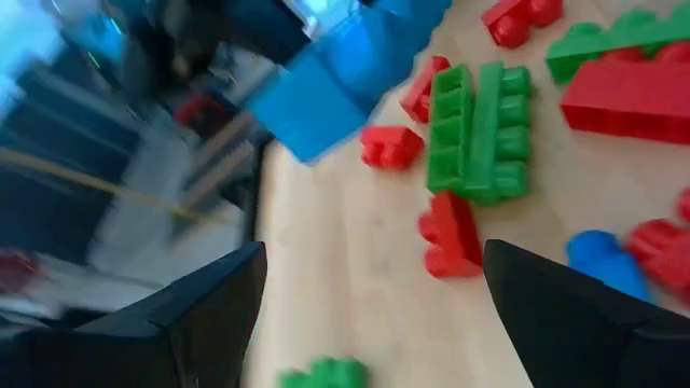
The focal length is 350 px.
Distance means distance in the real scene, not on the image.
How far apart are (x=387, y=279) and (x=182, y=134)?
4908 millimetres

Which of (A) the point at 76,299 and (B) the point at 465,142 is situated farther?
(A) the point at 76,299

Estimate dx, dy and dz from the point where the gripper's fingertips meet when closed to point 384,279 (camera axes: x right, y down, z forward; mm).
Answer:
(23, 55, 209)

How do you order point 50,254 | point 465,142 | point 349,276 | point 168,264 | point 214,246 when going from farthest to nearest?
point 50,254
point 168,264
point 214,246
point 349,276
point 465,142

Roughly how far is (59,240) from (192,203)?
1.840 metres

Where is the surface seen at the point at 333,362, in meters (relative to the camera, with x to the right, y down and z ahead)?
(-0.011, 0.134, 0.282)

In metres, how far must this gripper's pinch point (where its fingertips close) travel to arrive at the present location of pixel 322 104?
0.054

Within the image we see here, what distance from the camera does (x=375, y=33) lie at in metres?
0.105

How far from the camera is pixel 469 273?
0.258m

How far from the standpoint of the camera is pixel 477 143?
27.9 centimetres

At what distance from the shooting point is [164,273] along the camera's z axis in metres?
3.050

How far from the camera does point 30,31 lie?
3.501 meters

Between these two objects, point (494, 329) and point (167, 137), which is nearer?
point (494, 329)

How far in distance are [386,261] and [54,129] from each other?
4.893 metres

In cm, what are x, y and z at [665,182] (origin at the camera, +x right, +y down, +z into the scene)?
(19.3, -0.9, 20.9)

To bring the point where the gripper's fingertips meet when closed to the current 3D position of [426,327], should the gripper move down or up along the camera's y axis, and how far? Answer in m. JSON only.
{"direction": "down", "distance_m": 0.081}

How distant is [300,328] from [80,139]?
483.4 centimetres

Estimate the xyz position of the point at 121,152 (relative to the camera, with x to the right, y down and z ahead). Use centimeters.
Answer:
(-282.9, -56.6, 432.6)

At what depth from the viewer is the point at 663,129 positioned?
21.0 cm

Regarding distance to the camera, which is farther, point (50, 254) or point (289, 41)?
point (50, 254)

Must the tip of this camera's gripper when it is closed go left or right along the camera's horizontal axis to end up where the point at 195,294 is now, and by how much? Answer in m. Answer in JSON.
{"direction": "left", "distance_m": 0.041}

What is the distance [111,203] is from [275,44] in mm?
5216

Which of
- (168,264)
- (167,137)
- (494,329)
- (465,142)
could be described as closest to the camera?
(494,329)

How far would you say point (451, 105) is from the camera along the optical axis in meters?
0.315

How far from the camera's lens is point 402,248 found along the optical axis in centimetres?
32.1

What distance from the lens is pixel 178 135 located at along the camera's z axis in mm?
4630

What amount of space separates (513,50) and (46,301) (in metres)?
4.392
